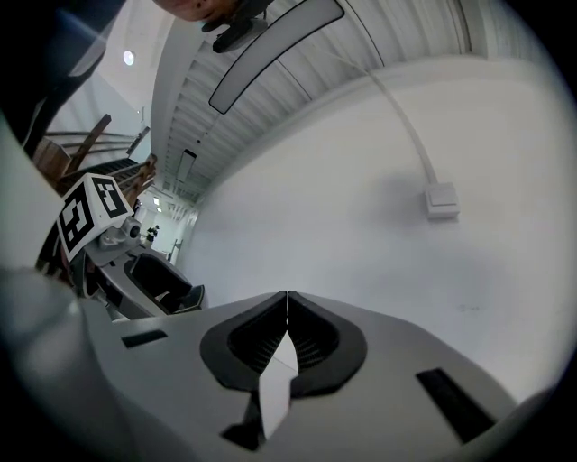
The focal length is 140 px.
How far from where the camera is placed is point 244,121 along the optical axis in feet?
4.199

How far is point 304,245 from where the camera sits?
1.673ft

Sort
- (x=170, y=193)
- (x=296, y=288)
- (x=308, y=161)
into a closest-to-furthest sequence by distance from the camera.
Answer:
(x=296, y=288) < (x=308, y=161) < (x=170, y=193)

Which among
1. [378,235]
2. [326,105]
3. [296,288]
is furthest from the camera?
[326,105]

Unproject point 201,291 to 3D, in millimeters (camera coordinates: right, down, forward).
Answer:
(-789, 579, 1044)

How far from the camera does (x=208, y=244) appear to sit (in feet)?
4.252

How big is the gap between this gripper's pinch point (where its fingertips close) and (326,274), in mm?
346

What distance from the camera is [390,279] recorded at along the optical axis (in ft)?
0.946

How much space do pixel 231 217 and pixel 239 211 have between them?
12.9 cm

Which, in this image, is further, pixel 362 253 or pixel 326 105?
pixel 326 105

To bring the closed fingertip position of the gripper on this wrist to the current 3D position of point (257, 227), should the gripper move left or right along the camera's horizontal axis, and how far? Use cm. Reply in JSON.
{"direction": "left", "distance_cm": 17.2}

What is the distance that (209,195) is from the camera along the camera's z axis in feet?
6.989

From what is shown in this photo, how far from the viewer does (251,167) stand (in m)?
1.210

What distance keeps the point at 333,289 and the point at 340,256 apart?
10.2 centimetres

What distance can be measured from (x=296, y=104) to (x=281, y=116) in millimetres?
213

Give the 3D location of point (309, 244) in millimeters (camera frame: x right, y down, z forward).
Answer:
(78, 63, 496)

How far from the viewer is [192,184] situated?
2.660 metres

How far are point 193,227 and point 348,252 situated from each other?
2650 millimetres

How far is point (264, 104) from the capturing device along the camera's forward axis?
3.501 feet

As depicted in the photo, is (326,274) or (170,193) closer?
(326,274)

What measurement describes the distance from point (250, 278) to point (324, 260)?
16.60 inches

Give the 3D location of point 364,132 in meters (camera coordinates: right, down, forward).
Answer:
(0.334, -0.421, 0.479)

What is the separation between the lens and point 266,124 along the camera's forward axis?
130.8 cm

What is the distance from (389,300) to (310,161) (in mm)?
657

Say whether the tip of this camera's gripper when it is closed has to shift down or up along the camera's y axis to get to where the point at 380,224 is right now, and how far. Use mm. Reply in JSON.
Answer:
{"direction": "up", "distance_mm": 64}

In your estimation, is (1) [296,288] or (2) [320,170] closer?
(1) [296,288]

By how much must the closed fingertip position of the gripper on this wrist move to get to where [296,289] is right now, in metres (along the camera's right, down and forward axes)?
(0.034, 0.170, 0.364)
